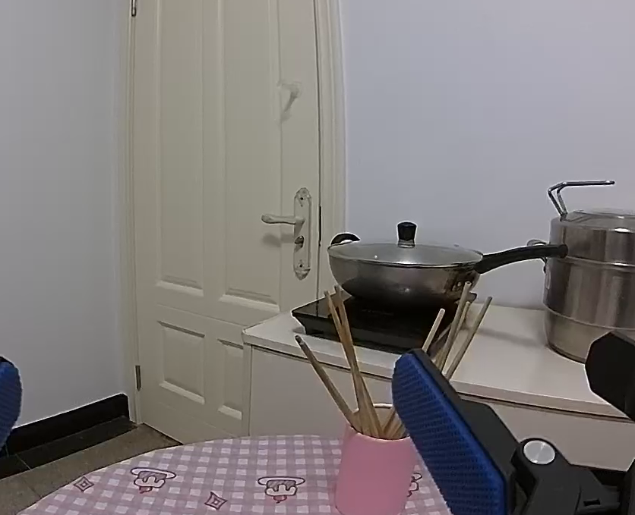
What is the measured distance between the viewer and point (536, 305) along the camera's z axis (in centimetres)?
104.8

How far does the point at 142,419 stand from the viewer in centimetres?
184.2

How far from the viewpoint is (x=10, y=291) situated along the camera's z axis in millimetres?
1386

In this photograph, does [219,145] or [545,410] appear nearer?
[545,410]

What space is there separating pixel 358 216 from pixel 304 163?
21.8 centimetres

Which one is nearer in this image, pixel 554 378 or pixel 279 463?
pixel 279 463

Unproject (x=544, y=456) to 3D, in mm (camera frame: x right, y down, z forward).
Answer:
(46, 38, 78)

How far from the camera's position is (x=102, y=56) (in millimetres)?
1595

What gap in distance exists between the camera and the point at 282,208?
136.5 cm

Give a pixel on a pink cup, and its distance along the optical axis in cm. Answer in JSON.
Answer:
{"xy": [375, 476], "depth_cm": 43.1}

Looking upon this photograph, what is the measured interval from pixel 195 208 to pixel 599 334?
1279mm

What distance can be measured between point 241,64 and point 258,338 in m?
0.93

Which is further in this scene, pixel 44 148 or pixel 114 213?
pixel 114 213

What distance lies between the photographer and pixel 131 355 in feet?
5.94

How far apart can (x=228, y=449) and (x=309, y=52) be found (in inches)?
42.17

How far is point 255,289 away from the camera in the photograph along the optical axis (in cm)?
145.8

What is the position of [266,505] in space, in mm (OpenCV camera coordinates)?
(-42, 272, 464)

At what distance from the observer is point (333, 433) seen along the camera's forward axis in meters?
0.77
